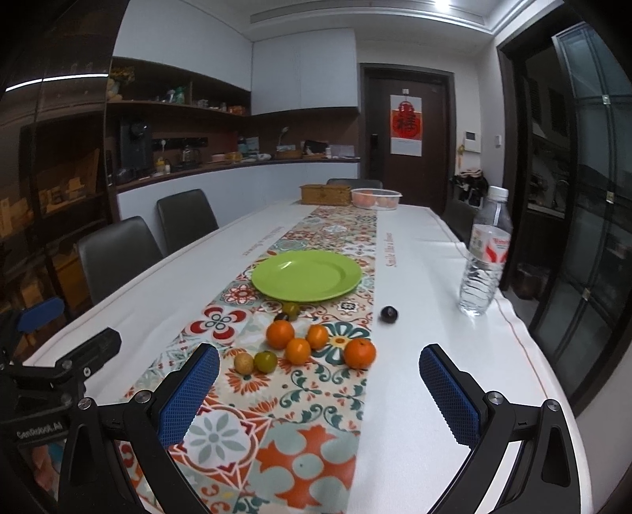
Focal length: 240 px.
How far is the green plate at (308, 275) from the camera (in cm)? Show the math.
Physical size ≈ 21.4 cm
Opposite edges: (251, 279), (361, 273)
Size in the image = √((361 - 251)² + (279 - 273)²) = 110 px
Distance = focal length · physical size / size in the image = 240 · 21.4 / 110 = 46.7 cm
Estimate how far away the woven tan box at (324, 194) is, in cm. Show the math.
Physical size ≈ 25.6 cm
Opposite edges: (301, 194), (350, 195)
Size in the image = √((350 - 301)² + (195 - 194)²) = 49 px
Distance = focal length · physical size / size in the image = 240 · 25.6 / 49 = 125.4 cm
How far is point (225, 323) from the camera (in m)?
0.366
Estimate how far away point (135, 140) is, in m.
1.044
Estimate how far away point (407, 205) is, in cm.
124.9
